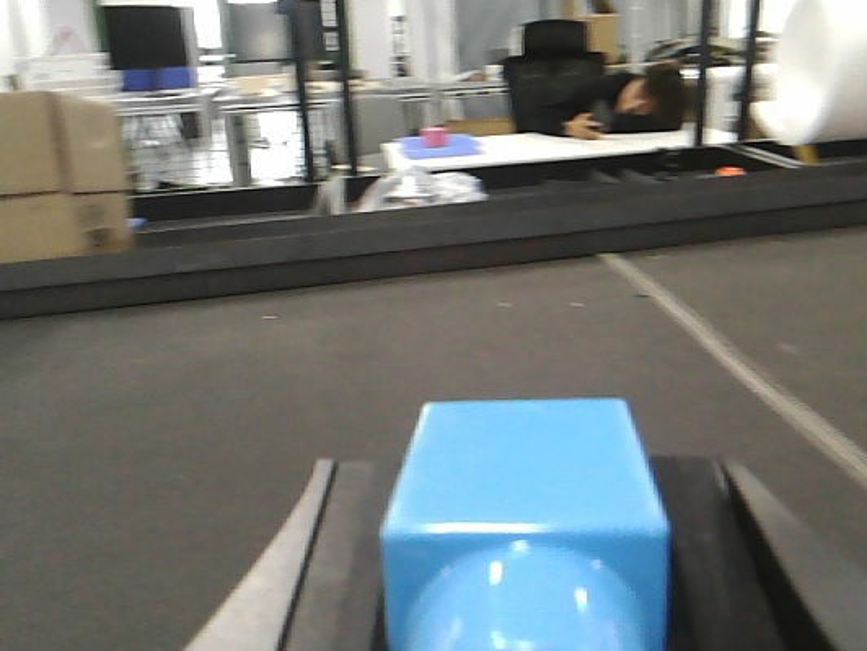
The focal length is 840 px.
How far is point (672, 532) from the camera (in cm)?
9.4
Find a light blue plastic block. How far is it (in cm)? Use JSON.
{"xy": [527, 529], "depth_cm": 8.8}
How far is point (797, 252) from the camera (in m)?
1.22
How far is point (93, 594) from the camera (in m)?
0.56
